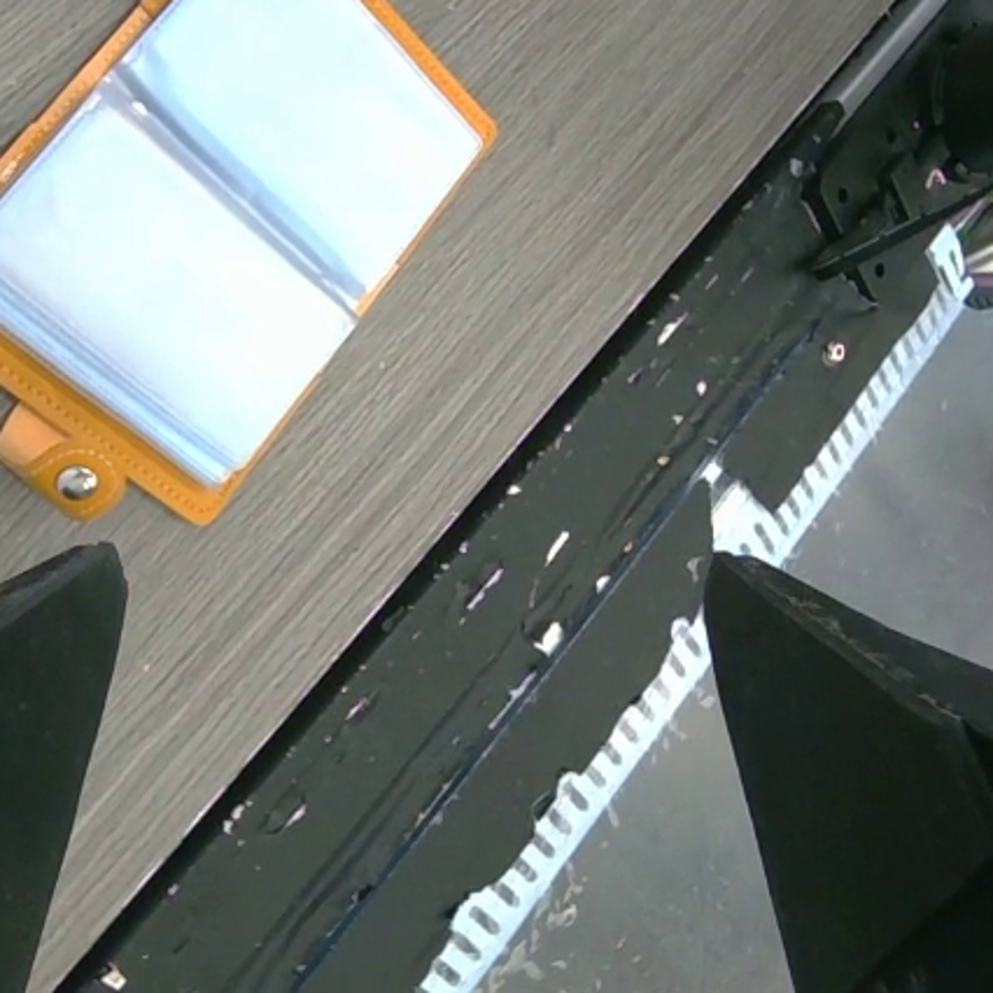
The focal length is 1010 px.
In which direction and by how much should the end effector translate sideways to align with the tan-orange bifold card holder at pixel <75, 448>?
91 millimetres to the left.

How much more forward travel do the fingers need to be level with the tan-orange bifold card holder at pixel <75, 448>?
Approx. 89 millimetres.

